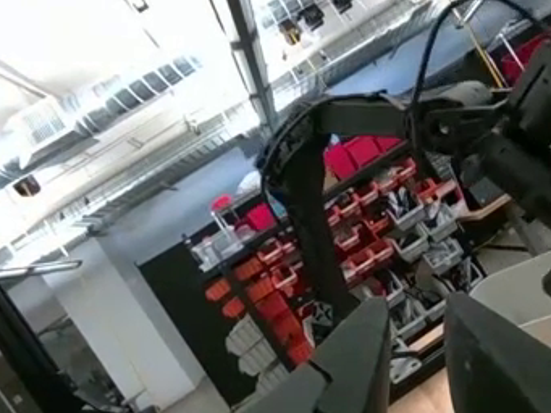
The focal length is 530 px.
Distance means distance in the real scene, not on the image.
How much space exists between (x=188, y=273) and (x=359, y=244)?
252.0 centimetres

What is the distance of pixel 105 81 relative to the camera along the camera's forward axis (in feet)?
12.820

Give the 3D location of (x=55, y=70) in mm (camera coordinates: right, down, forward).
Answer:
(-1401, -884, 3697)

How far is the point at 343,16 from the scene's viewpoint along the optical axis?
14.310 feet

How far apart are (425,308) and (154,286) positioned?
2.969 m

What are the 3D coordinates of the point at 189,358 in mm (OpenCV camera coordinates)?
(-738, 1362, 4767)

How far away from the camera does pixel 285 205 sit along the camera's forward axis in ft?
2.205

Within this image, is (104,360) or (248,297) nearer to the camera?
(248,297)

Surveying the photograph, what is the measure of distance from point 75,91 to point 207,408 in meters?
2.831

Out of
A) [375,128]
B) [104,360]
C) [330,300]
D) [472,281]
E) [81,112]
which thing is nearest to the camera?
[375,128]

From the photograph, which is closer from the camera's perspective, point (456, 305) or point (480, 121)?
point (456, 305)

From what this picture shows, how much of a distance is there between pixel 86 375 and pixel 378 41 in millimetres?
3884

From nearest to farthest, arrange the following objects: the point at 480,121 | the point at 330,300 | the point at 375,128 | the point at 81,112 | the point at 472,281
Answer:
1. the point at 480,121
2. the point at 375,128
3. the point at 330,300
4. the point at 472,281
5. the point at 81,112

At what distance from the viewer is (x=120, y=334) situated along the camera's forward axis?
487.0 centimetres

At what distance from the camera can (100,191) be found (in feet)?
15.182

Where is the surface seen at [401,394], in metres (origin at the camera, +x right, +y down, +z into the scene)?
(0.182, 0.273, 0.726)

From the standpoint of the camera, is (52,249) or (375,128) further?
(52,249)

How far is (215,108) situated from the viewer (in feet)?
14.570

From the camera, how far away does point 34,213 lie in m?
4.359

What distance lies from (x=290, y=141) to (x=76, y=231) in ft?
14.846

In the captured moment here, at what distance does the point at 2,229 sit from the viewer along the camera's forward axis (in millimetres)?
4329

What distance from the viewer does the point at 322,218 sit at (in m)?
0.690

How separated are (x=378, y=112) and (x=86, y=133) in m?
3.813
